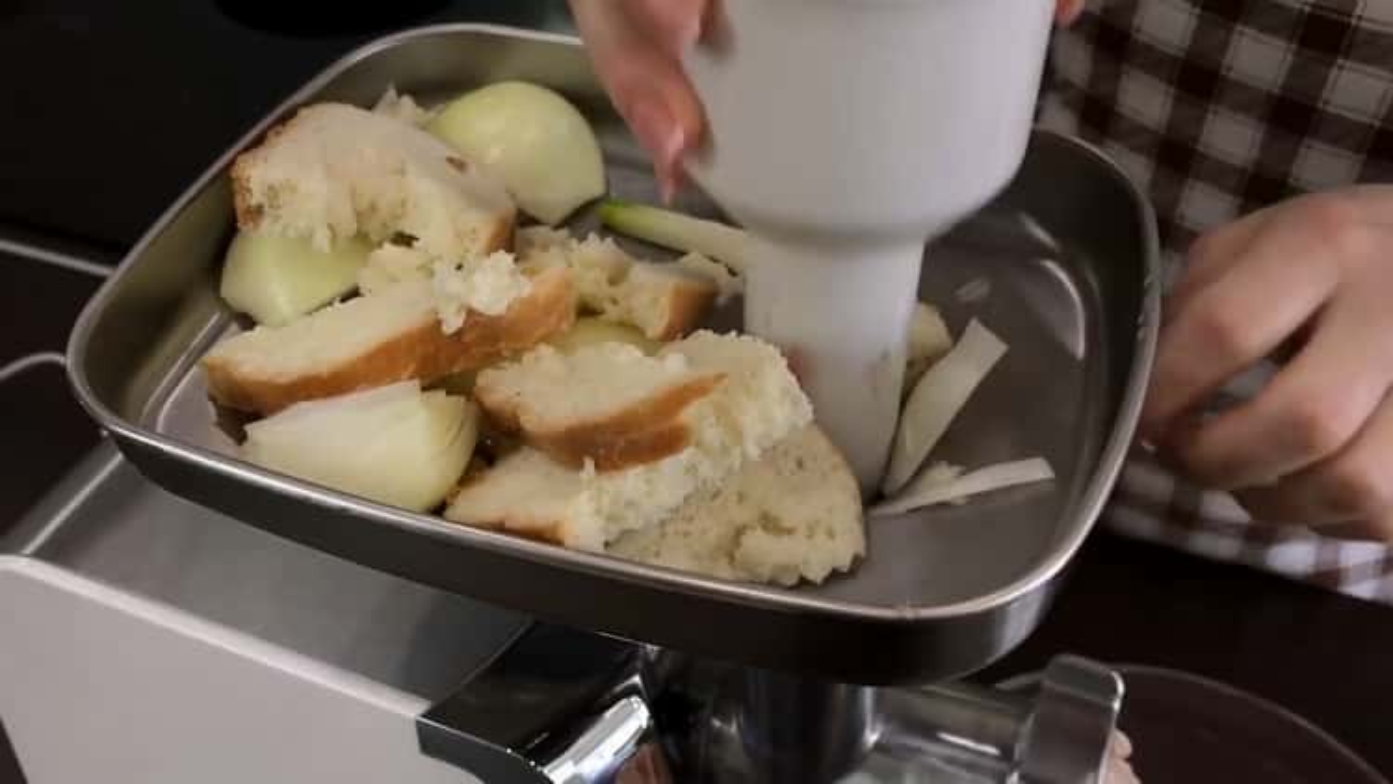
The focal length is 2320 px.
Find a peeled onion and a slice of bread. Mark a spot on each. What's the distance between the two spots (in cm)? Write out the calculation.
Peeled onion: at (372, 443), depth ≈ 58.5 cm
Slice of bread: at (377, 344), depth ≈ 60.9 cm
Difference in the image plane ≈ 2.5 cm
Depth difference = 60.9 - 58.5 = 2.4 cm
Total distance = sqrt(difference in the image plane^2 + depth difference^2) = sqrt(2.5^2 + 2.4^2) = 3.5 cm
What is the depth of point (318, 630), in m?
0.653
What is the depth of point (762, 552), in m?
0.582
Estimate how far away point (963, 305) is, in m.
0.678
